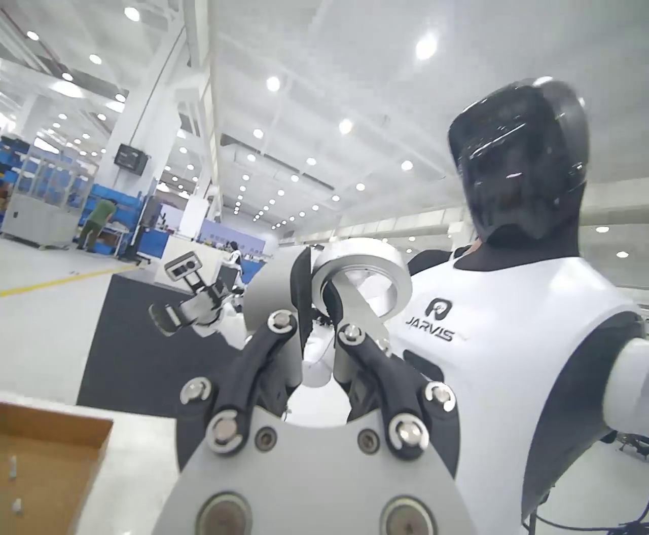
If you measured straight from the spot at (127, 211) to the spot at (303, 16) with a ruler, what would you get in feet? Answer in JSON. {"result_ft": 16.5}
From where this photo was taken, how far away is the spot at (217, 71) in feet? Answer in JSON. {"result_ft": 16.8}
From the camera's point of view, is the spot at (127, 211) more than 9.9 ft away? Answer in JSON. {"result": true}
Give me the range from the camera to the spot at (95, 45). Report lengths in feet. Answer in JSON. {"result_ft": 14.6}
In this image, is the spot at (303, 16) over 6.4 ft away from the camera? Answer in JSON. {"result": true}
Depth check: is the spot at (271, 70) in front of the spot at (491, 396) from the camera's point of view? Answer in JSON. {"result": false}
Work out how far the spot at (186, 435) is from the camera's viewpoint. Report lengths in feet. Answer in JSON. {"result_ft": 0.2}
